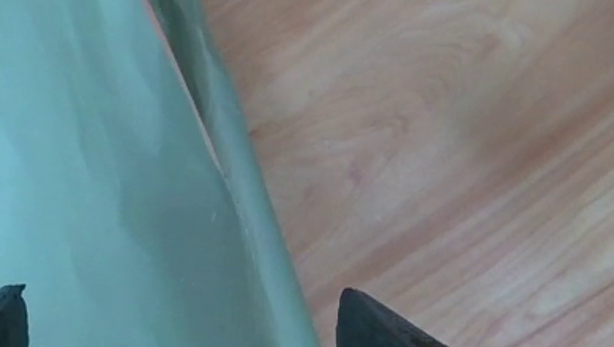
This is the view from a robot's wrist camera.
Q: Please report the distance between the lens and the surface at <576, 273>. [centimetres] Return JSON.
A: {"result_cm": 28.5}
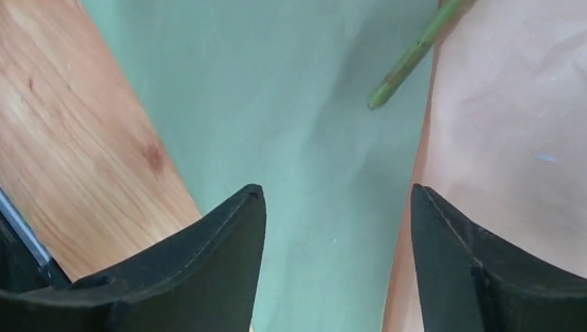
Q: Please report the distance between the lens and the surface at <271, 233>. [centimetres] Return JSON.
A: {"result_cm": 21.2}
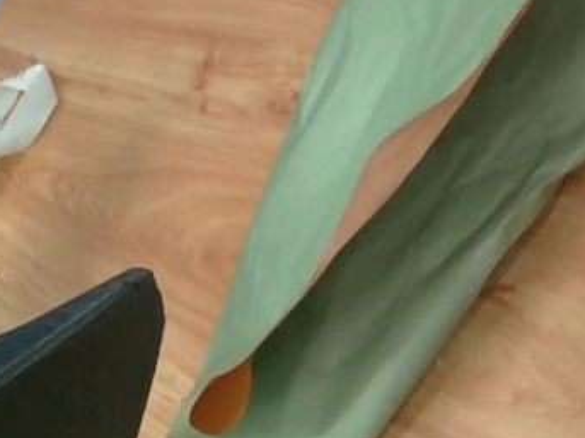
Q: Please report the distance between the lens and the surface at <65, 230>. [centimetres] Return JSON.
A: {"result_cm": 55.5}
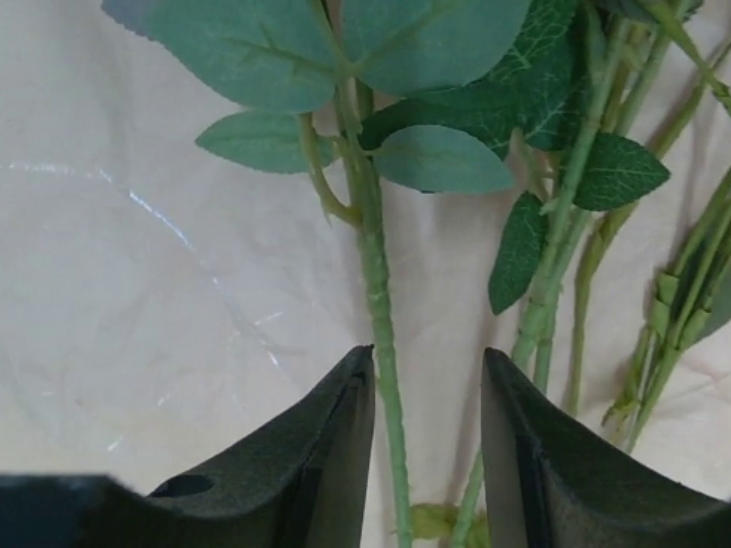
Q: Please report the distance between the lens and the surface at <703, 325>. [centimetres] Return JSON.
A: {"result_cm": 18.0}
